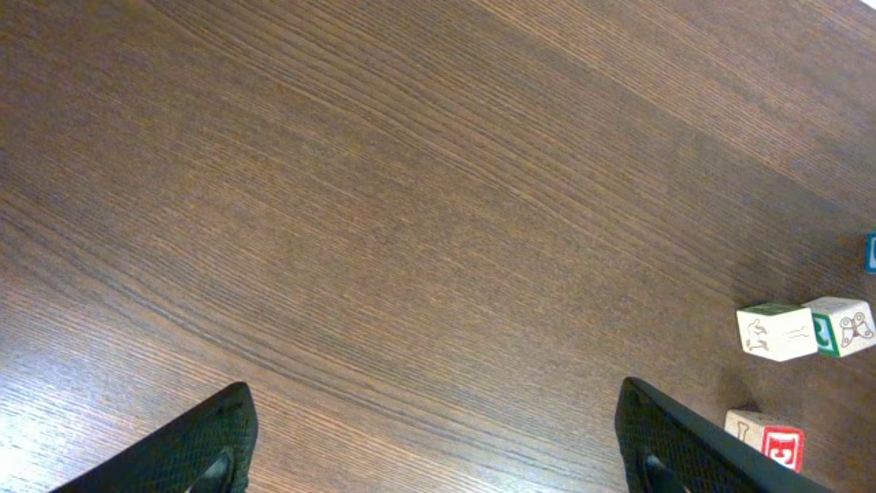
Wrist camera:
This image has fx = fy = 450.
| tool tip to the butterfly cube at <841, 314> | 33 centimetres. |
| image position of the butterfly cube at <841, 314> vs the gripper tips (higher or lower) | Higher. |
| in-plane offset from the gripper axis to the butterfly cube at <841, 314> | Right: 27 centimetres and down: 10 centimetres. |
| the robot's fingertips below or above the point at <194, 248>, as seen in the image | Below. |
